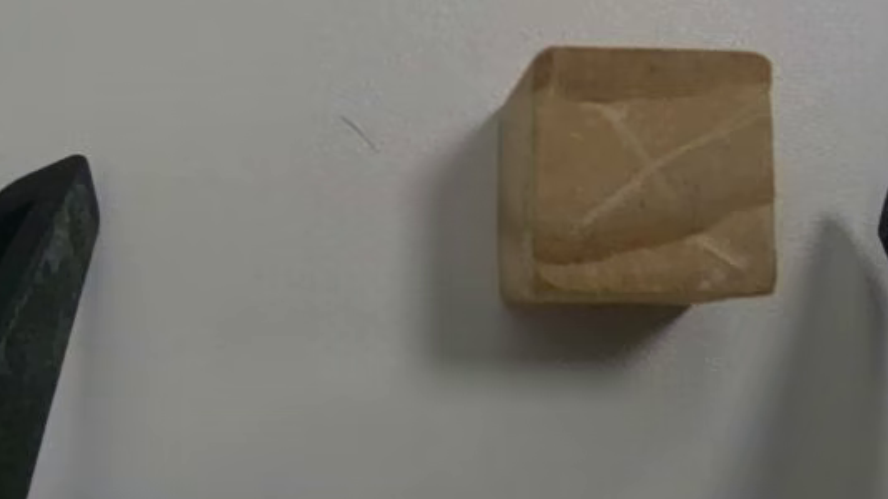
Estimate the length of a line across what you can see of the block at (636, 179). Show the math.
Physical size ≈ 2.6 cm
Edge pixels: (635, 302), (639, 48)
Size in the image = √((639 − 635)² + (302 − 48)²) = 254 px
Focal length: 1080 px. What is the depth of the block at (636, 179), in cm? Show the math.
Depth = focal length × physical size ÷ size in the image = 1080 × 2.6 ÷ 254 = 11.1 cm
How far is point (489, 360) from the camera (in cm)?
13.3
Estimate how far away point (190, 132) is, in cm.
13.4
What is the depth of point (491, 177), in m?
0.135
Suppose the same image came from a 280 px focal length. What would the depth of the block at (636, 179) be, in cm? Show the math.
Depth = focal length × physical size ÷ size in the image = 280 × 2.6 ÷ 254 = 2.9 cm
